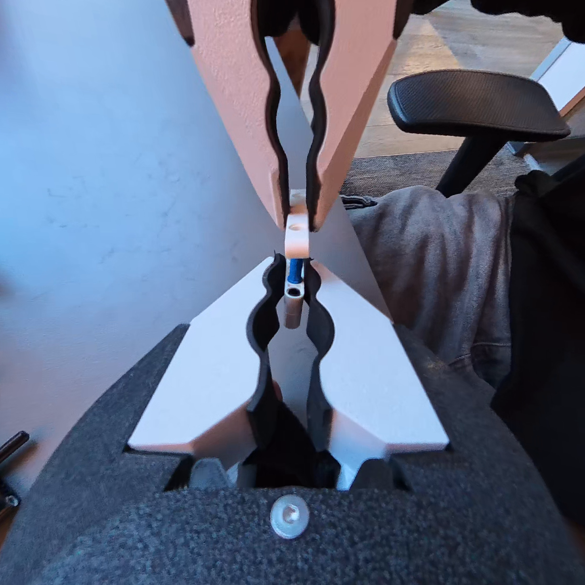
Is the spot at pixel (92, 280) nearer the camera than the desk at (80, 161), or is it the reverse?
The spot at pixel (92, 280)
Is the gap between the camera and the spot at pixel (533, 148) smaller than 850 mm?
Nope
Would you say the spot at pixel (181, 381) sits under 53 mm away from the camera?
Nope
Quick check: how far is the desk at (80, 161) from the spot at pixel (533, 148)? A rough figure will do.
Roughly 1953 mm
